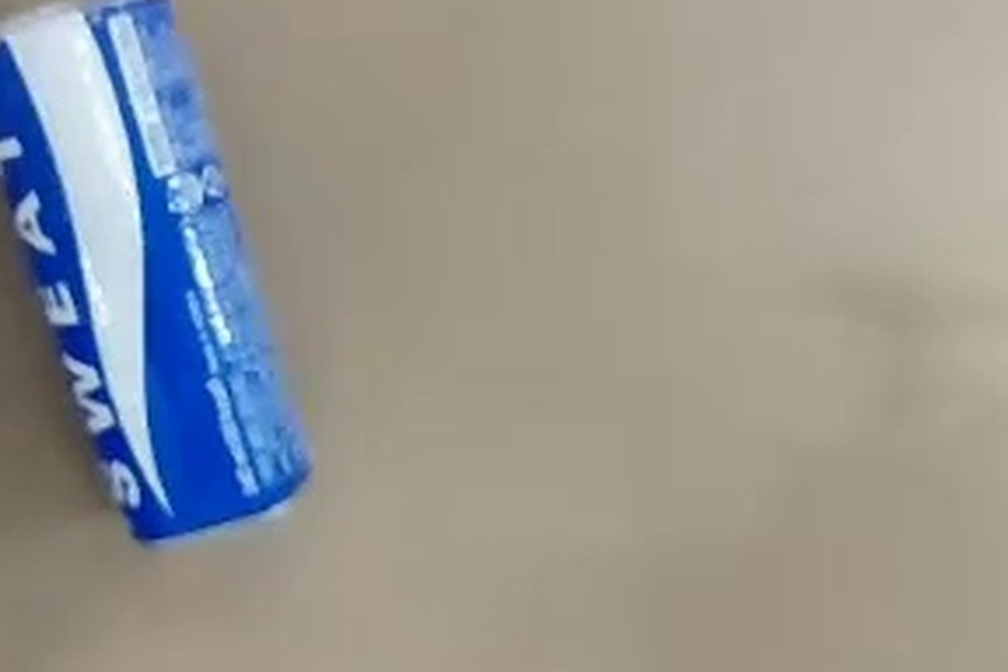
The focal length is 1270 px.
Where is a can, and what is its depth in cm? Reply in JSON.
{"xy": [82, 89], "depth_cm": 27.4}
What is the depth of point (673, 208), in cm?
41.8
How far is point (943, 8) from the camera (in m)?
0.46
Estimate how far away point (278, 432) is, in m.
0.32
